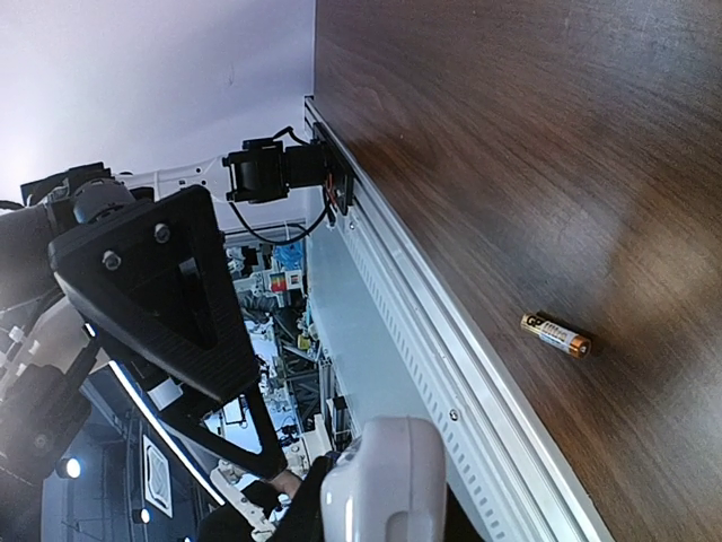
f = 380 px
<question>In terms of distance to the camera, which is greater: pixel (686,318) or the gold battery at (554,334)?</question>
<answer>gold battery at (554,334)</answer>
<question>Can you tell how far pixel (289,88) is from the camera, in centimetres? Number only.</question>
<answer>63.9</answer>
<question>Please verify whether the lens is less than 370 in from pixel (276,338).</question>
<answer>Yes</answer>
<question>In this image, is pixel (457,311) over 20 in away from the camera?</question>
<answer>No</answer>
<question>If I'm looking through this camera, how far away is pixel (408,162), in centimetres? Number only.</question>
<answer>31.4</answer>
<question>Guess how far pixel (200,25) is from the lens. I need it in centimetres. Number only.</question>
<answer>51.0</answer>
